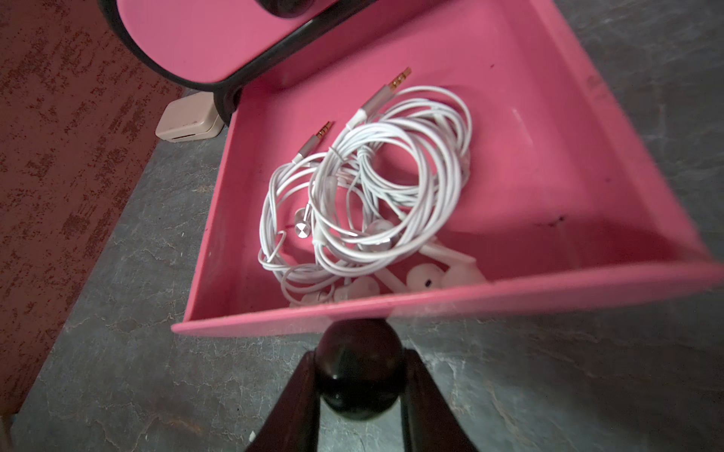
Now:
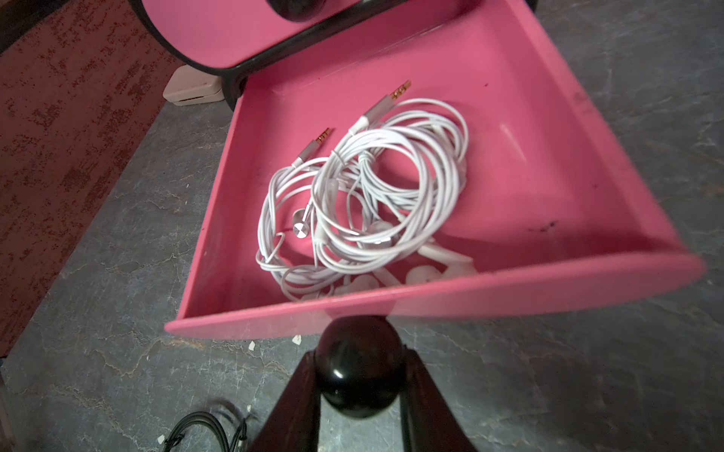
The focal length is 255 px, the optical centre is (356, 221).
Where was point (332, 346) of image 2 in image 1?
on the gripper
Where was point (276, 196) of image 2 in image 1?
moved
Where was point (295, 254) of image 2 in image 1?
moved
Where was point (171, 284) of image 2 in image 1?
[169, 350]
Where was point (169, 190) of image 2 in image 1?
[165, 238]
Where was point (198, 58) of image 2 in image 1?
moved
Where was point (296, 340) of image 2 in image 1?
hidden
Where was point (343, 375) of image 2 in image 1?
moved
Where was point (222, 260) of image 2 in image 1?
moved
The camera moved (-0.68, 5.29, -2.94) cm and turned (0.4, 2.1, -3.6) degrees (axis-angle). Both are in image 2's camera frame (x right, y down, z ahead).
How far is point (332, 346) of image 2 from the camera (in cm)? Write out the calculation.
In image 1: it moves with the camera, so can't triangulate
Depth ≈ 8.1 cm
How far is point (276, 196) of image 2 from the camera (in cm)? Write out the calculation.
In image 1: it moved, so can't triangulate
Depth ≈ 14.3 cm
